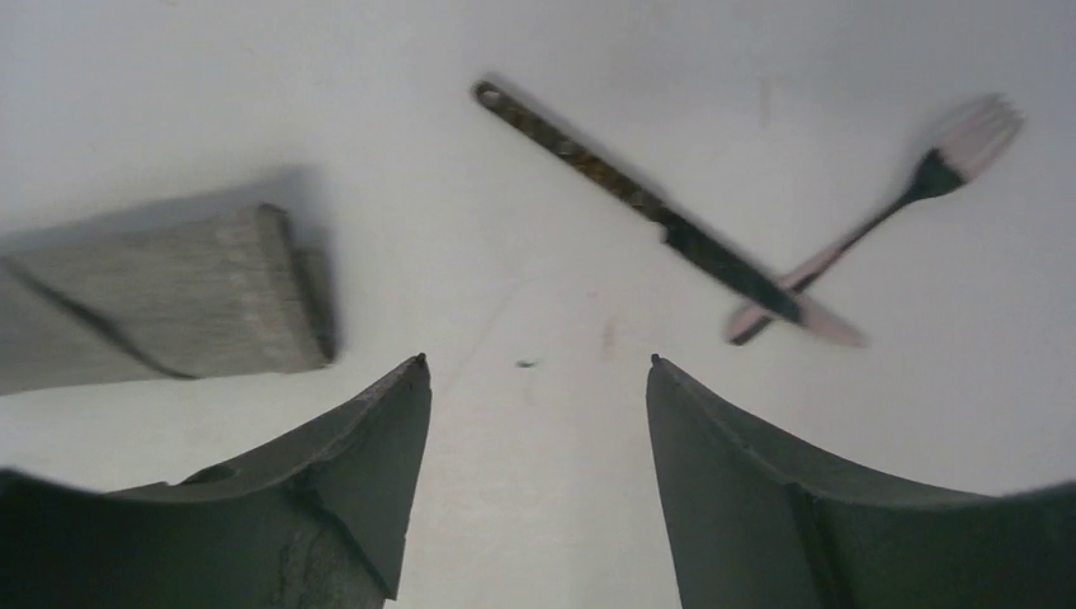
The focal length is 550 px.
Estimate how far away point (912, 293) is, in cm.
26.1
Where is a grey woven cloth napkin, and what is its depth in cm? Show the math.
Location: (188, 301)
Edge pixels: (156, 230), (167, 377)
Apparent size = √((167 - 156)² + (377 - 230)²) = 147 px
Real size ≈ 8.6 cm
Distance = focal length · real size / apparent size = 550 · 8.6 / 147 = 32.2 cm
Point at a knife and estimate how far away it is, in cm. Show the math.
Location: (689, 240)
Edge pixels: (473, 90), (844, 344)
Apparent size = √((844 - 473)² + (344 - 90)²) = 450 px
Real size ≈ 22.8 cm
Distance = focal length · real size / apparent size = 550 · 22.8 / 450 = 27.9 cm
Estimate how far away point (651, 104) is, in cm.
27.2
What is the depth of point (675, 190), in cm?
27.4
